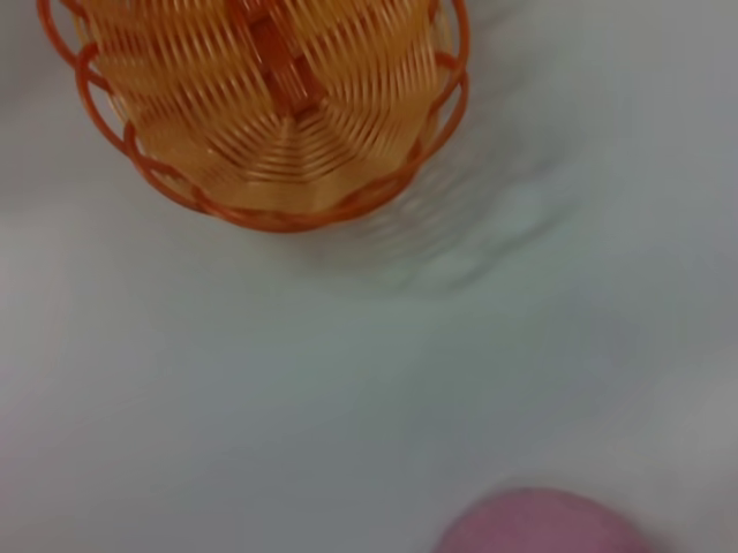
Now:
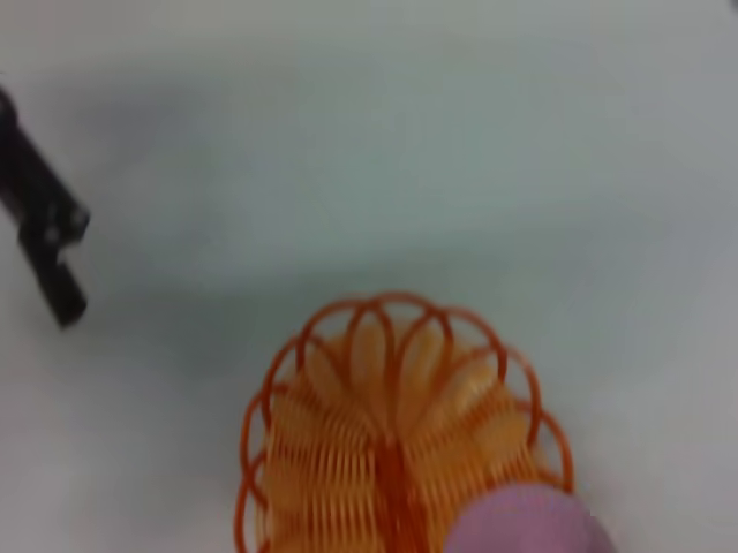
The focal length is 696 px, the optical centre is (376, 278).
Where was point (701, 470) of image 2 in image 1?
out of view
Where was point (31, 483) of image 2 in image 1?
out of view
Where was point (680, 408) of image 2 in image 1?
out of view
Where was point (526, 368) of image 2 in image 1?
out of view
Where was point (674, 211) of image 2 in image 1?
out of view
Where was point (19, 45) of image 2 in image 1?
out of view
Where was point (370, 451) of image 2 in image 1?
out of view
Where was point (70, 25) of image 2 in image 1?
out of view
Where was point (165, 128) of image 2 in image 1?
out of view
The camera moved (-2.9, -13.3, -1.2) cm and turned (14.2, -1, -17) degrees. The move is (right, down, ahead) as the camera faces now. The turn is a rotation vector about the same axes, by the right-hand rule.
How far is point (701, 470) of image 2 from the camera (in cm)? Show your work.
Same point in image 1: out of view, so can't triangulate
Estimated depth ≈ 30.3 cm
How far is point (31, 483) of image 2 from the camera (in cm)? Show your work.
Same point in image 1: out of view, so can't triangulate
Estimated depth ≈ 29.0 cm
